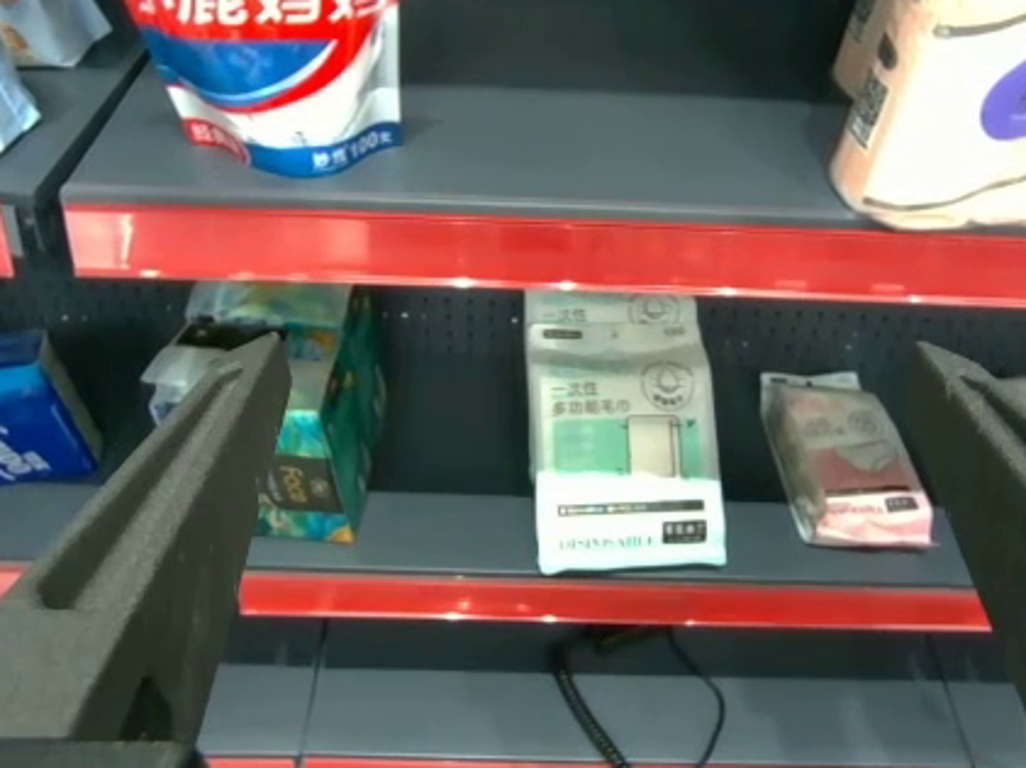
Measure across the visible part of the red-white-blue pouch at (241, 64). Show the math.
Physical span ≈ 12.5 cm
Edges: (157, 64), (396, 64)
Span in pixels = 396 − 157 = 239 px
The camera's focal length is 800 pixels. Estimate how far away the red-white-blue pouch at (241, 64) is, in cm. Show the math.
Distance from the camera = focal length × physical span ÷ span in pixels = 800 × 12.5 ÷ 239 = 41.8 cm
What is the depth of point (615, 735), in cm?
96.8
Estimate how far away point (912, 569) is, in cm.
73.8
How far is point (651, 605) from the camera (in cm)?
70.8
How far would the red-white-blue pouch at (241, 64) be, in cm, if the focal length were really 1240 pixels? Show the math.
Distance from the camera = focal length × physical span ÷ span in pixels = 1240 × 12.5 ÷ 239 = 64.9 cm
